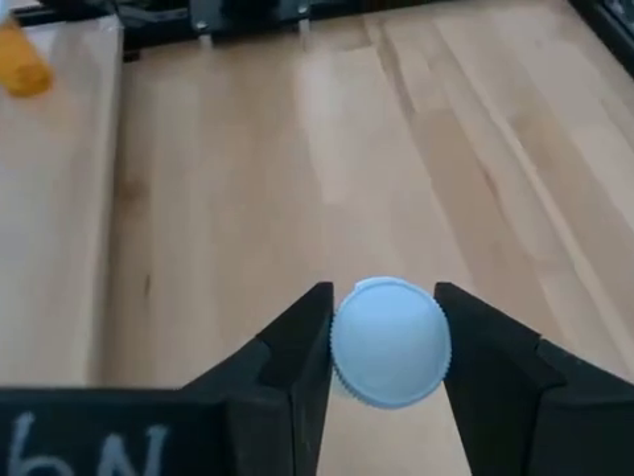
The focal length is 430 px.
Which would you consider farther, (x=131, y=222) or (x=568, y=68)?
(x=568, y=68)

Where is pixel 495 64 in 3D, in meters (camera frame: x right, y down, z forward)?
(0.188, -0.182, 0.435)

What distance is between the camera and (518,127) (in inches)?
15.32

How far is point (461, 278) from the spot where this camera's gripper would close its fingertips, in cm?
22.9

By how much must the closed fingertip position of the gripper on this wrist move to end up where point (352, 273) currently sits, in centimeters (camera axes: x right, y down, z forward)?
(0.9, 0.9, 21.9)

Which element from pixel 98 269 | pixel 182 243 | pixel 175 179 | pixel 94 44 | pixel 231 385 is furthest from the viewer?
pixel 94 44

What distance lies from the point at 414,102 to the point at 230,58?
0.665 feet

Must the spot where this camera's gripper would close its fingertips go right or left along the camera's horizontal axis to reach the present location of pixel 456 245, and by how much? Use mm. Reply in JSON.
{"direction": "right", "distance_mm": 93}

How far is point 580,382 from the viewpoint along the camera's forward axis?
0.060m

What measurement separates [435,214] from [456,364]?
0.886 feet

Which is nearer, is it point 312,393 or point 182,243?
point 312,393

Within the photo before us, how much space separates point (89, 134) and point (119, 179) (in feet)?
0.151

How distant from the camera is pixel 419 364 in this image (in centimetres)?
8.7

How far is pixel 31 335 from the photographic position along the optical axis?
0.272 m

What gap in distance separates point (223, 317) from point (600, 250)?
0.293 m

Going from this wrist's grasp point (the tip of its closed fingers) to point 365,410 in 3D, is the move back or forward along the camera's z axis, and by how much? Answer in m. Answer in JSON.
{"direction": "forward", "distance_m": 0.169}

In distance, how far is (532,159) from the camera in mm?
369

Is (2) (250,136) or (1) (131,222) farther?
(2) (250,136)

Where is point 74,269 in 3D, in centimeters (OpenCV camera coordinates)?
(-16.0, 2.1, 29.4)

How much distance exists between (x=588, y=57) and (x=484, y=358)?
48.6 centimetres

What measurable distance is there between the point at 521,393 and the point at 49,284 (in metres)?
0.304

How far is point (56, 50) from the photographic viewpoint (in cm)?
41.6

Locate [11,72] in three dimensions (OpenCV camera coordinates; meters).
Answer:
(-0.249, -0.135, 0.363)

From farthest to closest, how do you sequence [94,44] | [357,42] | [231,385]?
[357,42] > [94,44] > [231,385]

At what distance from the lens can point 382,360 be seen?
0.283 ft

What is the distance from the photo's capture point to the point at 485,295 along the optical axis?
310 millimetres

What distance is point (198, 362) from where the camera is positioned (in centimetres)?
30.1
